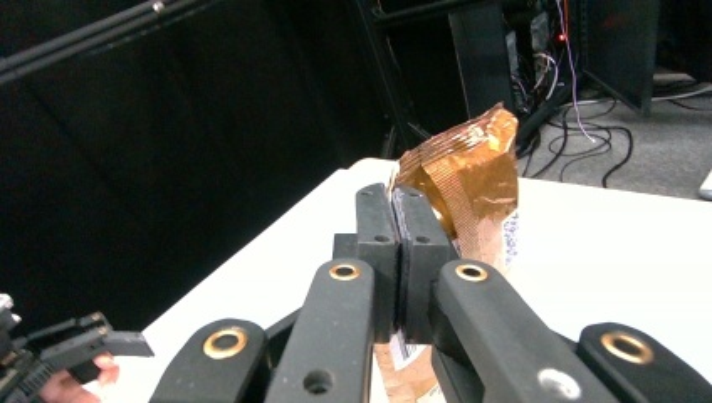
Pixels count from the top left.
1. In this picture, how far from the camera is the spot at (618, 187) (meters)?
About 1.29 m
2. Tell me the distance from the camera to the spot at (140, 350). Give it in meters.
About 0.30 m
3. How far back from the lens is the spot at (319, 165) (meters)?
About 1.51 m
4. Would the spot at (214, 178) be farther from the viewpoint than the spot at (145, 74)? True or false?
True
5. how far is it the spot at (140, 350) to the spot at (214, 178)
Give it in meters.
About 1.03 m
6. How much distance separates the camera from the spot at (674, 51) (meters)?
About 1.60 m
